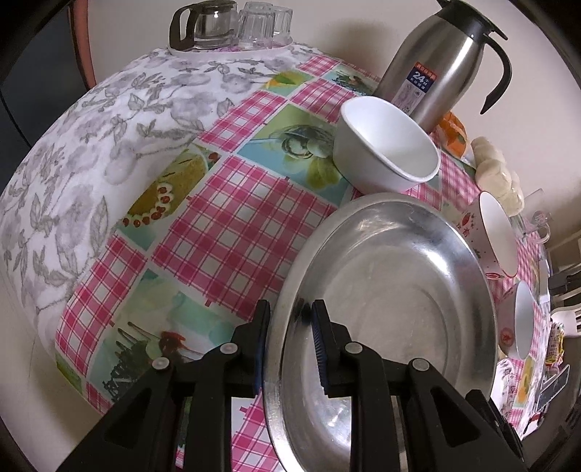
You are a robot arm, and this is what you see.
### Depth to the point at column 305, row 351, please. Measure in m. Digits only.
0.120

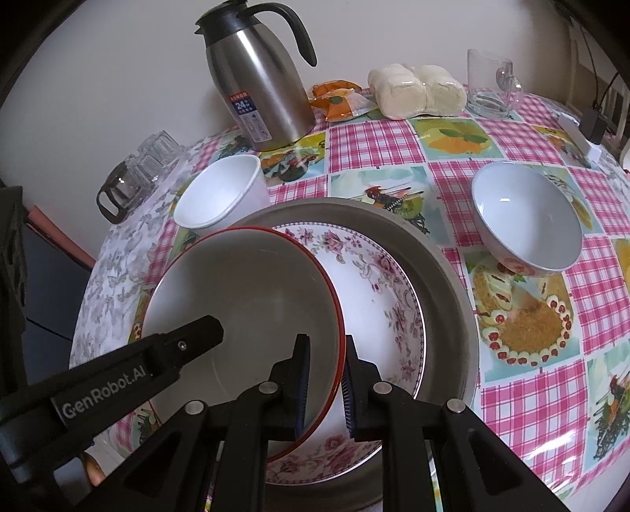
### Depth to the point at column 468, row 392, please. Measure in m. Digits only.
0.095

